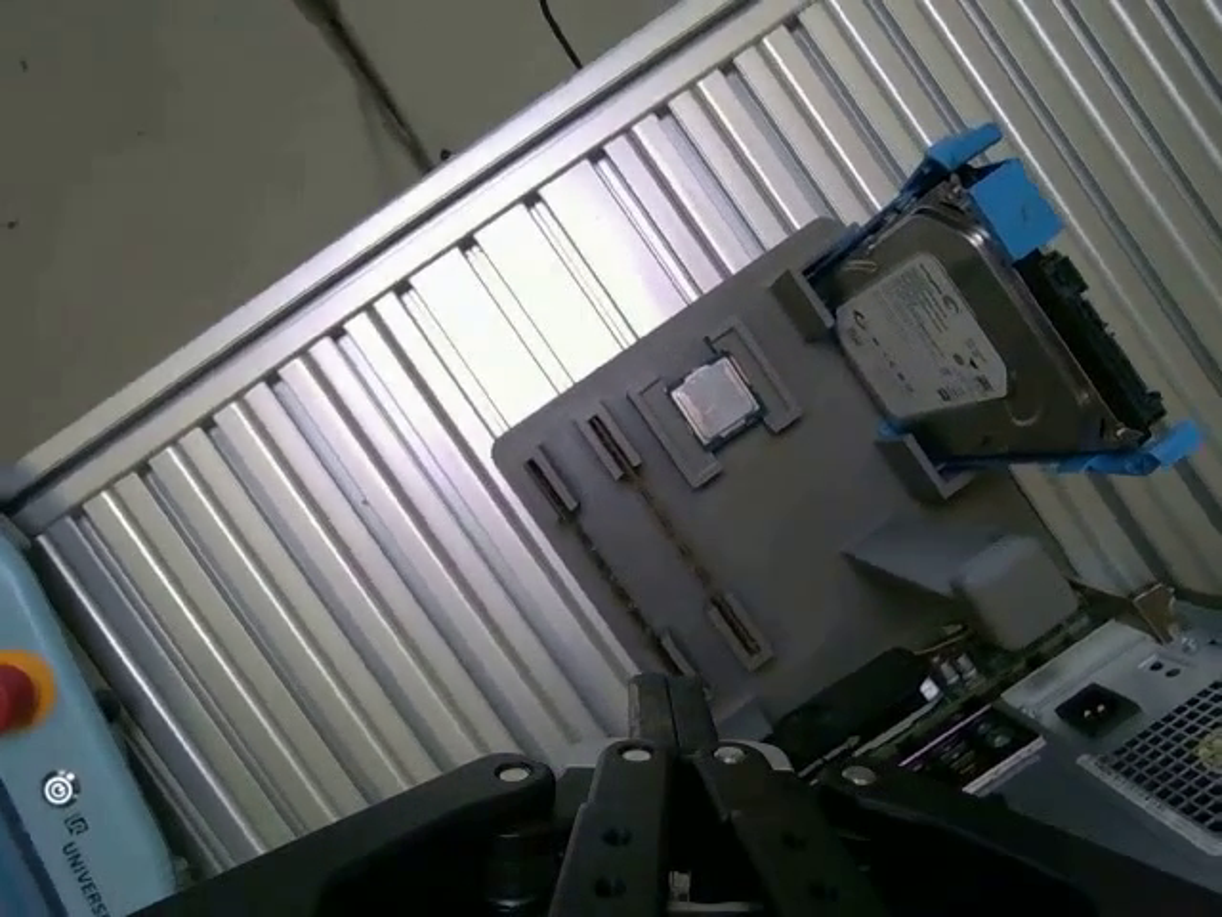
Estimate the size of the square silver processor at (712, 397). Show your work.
True size ~ 3.5 cm
Endpoints: (696, 369), (734, 433)
Apparent size = sqrt((734 - 696)**2 + (433 - 369)**2) = 74 px
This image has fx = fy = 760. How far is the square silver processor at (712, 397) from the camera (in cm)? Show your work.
Depth = focal length * true size / apparent size = 760 * 3.5 / 74 = 35.9 cm
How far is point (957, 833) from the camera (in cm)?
8.9
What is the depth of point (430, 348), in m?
0.378
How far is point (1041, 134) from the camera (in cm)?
37.8
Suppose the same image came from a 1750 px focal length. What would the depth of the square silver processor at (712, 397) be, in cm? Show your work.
Depth = focal length * true size / apparent size = 1750 * 3.5 / 74 = 82.8 cm
